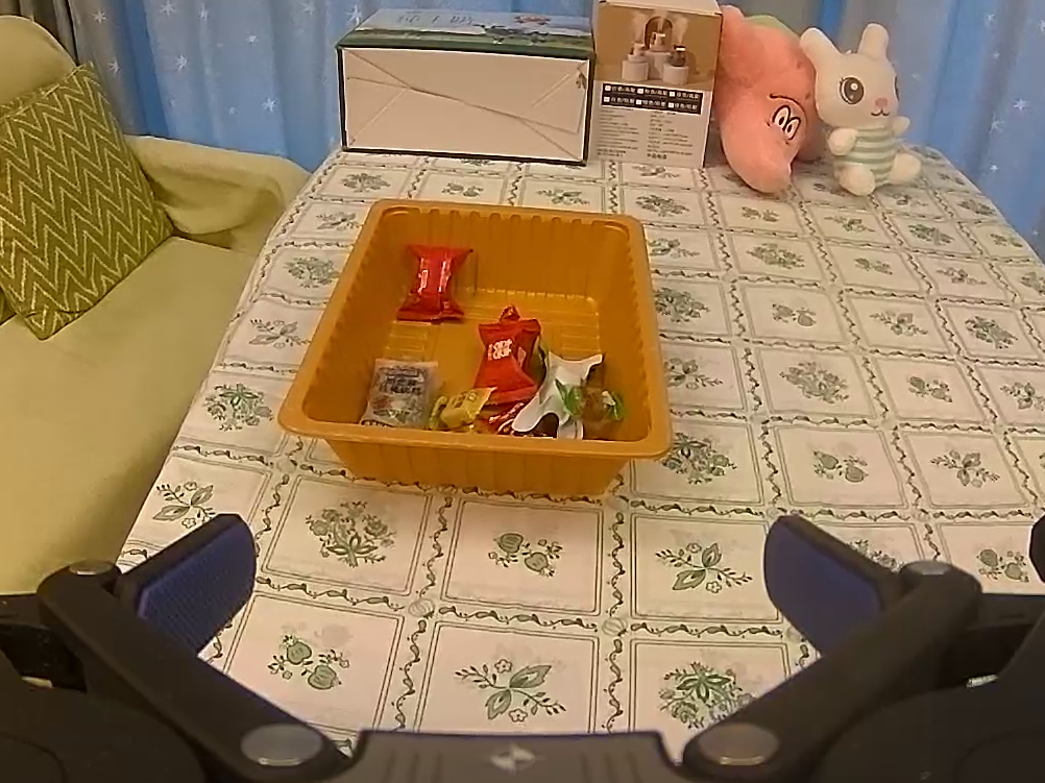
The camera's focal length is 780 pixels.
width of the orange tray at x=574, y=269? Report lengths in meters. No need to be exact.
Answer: 0.21 meters
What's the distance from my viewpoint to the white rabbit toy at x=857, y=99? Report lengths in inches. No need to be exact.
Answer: 30 inches
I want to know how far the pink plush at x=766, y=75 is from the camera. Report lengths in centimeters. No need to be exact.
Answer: 80 centimeters
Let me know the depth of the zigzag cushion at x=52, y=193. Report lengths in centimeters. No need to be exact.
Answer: 111 centimeters
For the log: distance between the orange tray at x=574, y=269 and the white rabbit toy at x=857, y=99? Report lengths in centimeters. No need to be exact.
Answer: 41 centimeters
